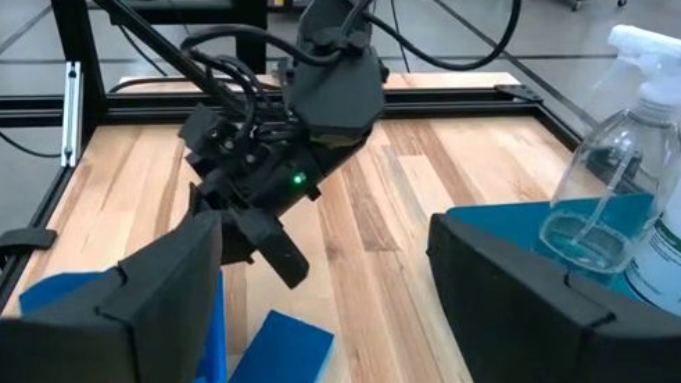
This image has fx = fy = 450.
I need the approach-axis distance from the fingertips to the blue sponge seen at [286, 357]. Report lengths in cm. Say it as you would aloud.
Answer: twenty centimetres
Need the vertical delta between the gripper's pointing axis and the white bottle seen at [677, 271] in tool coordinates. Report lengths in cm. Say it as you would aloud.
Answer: down seventeen centimetres
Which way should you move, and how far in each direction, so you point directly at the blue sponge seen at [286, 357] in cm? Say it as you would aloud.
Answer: left one centimetre; down twenty-four centimetres
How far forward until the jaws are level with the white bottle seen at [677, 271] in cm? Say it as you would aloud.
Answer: twenty-two centimetres
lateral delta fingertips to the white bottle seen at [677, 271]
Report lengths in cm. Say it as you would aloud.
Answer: right thirty-two centimetres
